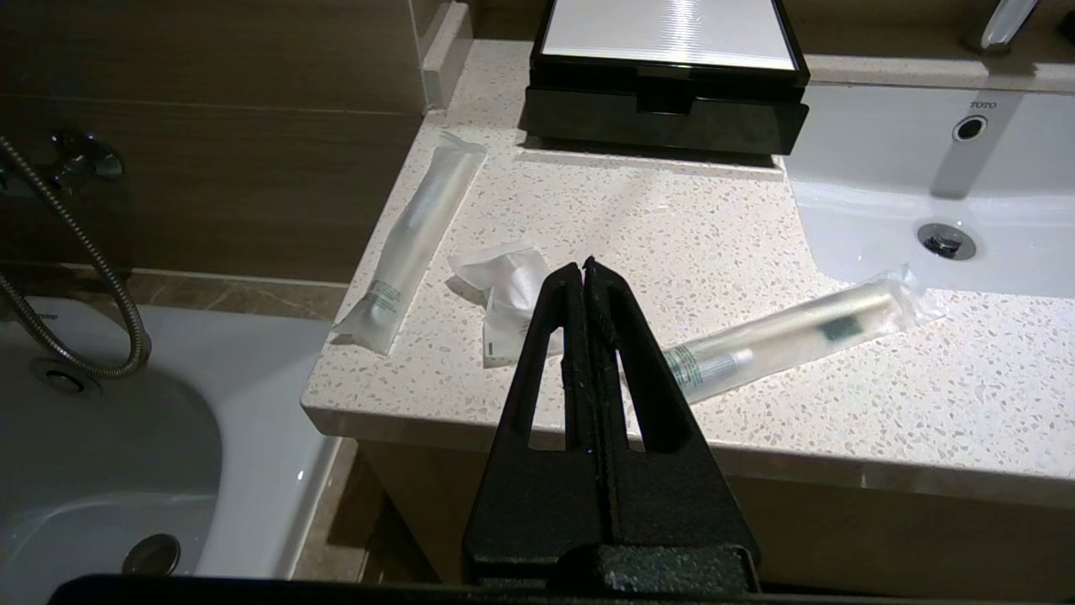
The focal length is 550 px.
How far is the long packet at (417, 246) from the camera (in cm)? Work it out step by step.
Physical size: about 3.3 cm
Edges: (389, 232), (433, 254)
Size in the image = sqrt((433 - 389)^2 + (254 - 232)^2) = 49 px
Depth = focal length * physical size / size in the image = 550 * 3.3 / 49 = 37.0 cm
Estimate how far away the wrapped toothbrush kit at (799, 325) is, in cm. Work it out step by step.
Physical size: about 3.6 cm
Edges: (793, 306), (812, 361)
Size in the image = sqrt((812 - 793)^2 + (361 - 306)^2) = 58 px
Depth = focal length * physical size / size in the image = 550 * 3.6 / 58 = 34.1 cm
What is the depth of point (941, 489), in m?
0.291
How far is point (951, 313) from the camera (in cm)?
34.3
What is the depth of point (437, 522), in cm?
47.3
